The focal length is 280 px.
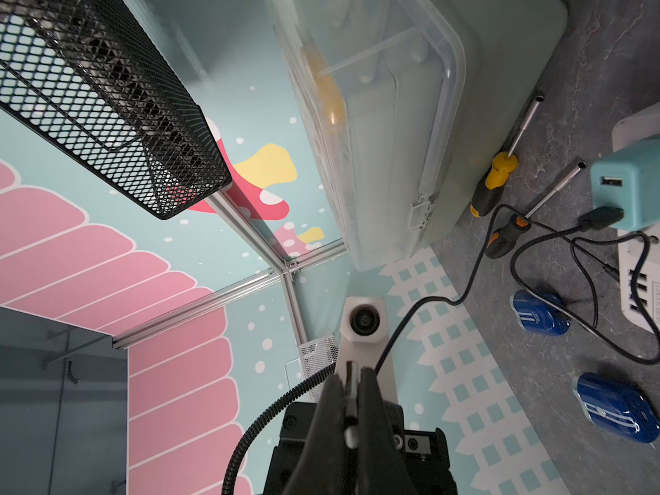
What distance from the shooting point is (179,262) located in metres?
0.703

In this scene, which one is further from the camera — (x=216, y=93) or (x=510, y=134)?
(x=216, y=93)

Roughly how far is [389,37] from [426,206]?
192mm

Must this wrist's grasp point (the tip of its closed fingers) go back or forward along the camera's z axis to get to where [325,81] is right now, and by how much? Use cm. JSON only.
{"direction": "forward", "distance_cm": 11.6}

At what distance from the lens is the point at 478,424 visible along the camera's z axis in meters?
0.629

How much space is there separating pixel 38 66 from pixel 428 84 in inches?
10.54

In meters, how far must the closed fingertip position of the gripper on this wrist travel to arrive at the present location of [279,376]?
0.738

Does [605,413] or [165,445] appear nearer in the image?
[605,413]

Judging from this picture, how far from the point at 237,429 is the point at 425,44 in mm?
847

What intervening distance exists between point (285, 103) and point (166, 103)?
25.4 centimetres

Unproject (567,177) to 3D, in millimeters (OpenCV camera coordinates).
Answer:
(234, -64, 255)

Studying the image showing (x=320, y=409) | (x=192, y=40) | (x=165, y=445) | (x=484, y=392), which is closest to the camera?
(x=320, y=409)

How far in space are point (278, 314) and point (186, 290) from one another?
0.263 metres

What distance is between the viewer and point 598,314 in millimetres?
285

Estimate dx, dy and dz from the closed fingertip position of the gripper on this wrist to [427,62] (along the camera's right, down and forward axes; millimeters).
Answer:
(68, -179, 106)

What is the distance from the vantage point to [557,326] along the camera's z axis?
1.061 ft

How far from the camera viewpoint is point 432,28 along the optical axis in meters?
0.193

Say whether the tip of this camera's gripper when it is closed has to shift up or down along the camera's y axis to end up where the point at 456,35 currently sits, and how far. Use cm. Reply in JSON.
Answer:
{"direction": "up", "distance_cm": 18.4}

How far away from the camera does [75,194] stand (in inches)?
18.84

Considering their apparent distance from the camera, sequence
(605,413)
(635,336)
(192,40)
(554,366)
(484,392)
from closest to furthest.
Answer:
(635,336) < (605,413) < (192,40) < (554,366) < (484,392)

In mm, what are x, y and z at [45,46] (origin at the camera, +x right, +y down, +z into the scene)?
(-178, -118, 183)

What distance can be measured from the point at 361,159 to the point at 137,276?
66.8cm

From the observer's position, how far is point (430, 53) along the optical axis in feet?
0.659

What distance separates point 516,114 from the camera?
280 mm

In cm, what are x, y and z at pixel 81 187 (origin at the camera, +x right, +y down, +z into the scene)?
(-39.9, -9.2, 47.3)

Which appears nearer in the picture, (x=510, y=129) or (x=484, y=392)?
(x=510, y=129)

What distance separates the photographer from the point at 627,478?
33.7 cm
